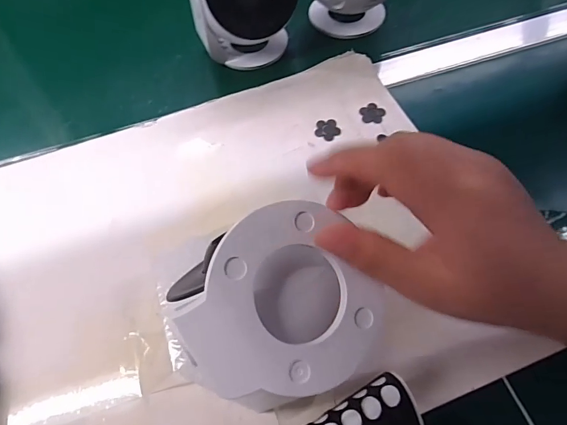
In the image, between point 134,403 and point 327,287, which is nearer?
point 327,287

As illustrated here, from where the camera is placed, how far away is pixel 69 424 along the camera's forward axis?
27.9 cm

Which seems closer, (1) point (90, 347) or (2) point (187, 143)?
(1) point (90, 347)

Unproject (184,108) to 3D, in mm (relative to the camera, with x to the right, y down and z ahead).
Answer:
(-111, -117, 434)

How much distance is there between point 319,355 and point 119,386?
0.599 ft

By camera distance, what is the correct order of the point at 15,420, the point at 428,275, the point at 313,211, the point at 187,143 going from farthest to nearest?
the point at 187,143 > the point at 15,420 > the point at 313,211 > the point at 428,275

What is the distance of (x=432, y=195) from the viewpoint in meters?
0.163

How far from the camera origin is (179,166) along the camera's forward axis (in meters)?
0.396

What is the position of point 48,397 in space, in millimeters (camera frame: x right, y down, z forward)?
(-176, 139, 289)

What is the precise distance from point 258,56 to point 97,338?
1.162 ft

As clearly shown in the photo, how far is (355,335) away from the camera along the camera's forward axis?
0.205 metres

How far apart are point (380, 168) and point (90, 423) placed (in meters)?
0.273

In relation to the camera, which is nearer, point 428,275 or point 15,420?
point 428,275

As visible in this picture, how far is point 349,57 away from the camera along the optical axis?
0.453 metres

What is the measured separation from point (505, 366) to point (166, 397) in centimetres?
24.4

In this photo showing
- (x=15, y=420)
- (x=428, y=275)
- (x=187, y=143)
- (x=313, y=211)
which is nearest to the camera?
(x=428, y=275)

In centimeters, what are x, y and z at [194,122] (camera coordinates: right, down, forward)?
(-9.7, -9.8, 42.1)

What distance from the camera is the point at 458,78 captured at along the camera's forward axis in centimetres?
45.3

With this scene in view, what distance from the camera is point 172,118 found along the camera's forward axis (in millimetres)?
425

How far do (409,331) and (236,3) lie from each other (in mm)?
355

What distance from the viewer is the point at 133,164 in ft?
1.306

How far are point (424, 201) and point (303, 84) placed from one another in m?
0.314

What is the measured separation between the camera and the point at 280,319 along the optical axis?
20.7 centimetres
